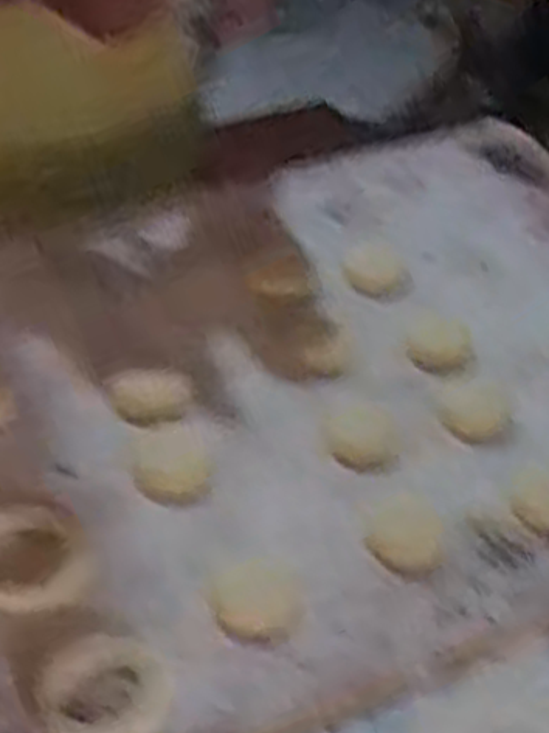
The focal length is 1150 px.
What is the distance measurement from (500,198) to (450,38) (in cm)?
150.0

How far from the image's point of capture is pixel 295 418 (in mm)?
673

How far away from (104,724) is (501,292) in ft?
1.38

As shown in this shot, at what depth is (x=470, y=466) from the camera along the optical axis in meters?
0.65

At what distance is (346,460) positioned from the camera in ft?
2.12

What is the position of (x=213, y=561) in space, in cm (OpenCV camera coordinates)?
(-3.2, 10.1, 58.9)

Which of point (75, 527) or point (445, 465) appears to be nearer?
point (75, 527)

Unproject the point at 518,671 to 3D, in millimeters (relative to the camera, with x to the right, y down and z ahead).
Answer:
(120, 149, 544)

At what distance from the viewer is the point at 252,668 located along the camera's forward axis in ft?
1.77

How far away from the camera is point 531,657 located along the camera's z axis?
55.0 centimetres

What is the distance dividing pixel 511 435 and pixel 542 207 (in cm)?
27.1

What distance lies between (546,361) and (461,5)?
167.6 cm

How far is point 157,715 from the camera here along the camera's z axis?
1.687ft

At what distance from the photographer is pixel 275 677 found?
53.7 centimetres

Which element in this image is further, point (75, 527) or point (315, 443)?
point (315, 443)

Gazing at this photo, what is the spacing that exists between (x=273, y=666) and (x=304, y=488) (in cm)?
11.9

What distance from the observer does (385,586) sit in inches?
22.80

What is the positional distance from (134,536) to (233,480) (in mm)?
71

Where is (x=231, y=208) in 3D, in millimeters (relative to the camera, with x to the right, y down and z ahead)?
(-30, -111, 848)

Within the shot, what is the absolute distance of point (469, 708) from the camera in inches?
20.86
